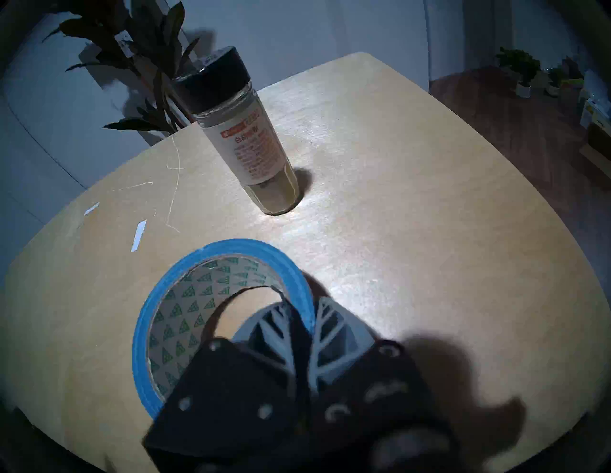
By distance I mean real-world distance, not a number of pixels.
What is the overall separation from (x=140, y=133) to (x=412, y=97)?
1.552 metres

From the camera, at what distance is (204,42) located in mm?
1112

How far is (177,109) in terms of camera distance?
117.6 cm

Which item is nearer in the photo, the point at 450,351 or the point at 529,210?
the point at 450,351

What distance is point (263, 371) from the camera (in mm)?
63

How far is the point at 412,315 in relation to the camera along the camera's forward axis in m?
0.124

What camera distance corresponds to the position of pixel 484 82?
135.8 cm

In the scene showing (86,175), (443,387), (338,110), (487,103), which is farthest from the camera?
(86,175)

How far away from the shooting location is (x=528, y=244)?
11.9 centimetres

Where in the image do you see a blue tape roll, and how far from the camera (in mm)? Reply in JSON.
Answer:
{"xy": [231, 246], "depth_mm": 123}

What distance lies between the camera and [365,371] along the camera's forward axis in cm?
6.2

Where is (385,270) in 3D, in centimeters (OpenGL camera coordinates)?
(5.1, -2.1, -14.2)

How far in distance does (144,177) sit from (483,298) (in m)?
0.430

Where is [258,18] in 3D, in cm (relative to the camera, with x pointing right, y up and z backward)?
(-24.1, 119.9, -108.1)

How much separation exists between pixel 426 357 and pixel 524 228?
0.336ft

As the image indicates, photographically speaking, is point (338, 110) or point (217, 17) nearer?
point (338, 110)

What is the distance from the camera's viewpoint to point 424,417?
0.166 feet

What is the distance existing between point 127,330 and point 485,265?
0.907 feet
